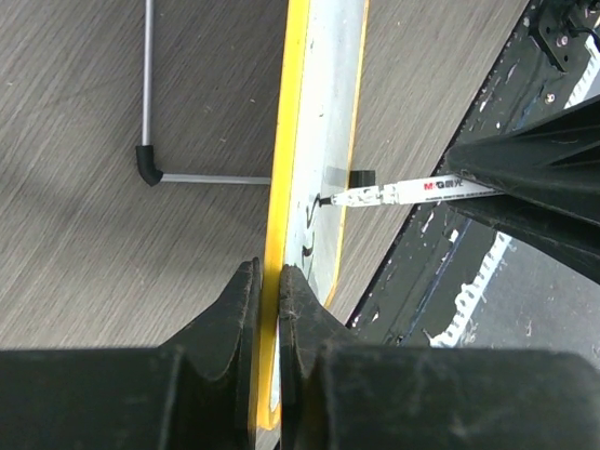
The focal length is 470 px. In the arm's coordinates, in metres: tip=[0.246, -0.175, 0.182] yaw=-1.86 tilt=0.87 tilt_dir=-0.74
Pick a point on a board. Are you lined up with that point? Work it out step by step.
Board: pixel (307, 45)
Going straight down, the gripper lands at: (150, 217)
Gap right in the image ≈ 0.005 m
Gap up in the image ≈ 0.067 m
Image right, in the arm's axes = (cos(yaw), sin(yaw)) = (cos(-1.86), sin(-1.86)) = (-0.285, -0.958)
Image up, in the arm's axes = (-sin(yaw), cos(yaw)) = (0.958, -0.285)
Move = gap right × image right + gap up × image up = 0.005 × (-0.285, -0.958) + 0.067 × (0.958, -0.285) = (0.063, -0.024) m
New position = tip + move = (0.246, -0.175) + (0.063, -0.024) = (0.309, -0.199) m
Length of the move = √(0.063² + (-0.024)²) = 0.067 m
Lined up (within 0.02 m)? 0.067 ≥ 0.02, so no
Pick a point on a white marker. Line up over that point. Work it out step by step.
White marker: pixel (448, 187)
Going straight down, the gripper lands at: (150, 217)
Gap right in the image ≈ 0.085 m
Gap up in the image ≈ 0.024 m
Image right, in the arm's axes = (cos(yaw), sin(yaw)) = (cos(-1.86), sin(-1.86)) = (-0.285, -0.958)
Image up, in the arm's axes = (-sin(yaw), cos(yaw)) = (0.958, -0.285)
Move = gap right × image right + gap up × image up = 0.085 × (-0.285, -0.958) + 0.024 × (0.958, -0.285) = (-0.001, -0.088) m
New position = tip + move = (0.246, -0.175) + (-0.001, -0.088) = (0.245, -0.263) m
Length of the move = √((-0.001)² + (-0.088)²) = 0.088 m
Lined up before the move (within 0.02 m)? 0.088 ≥ 0.02, so no
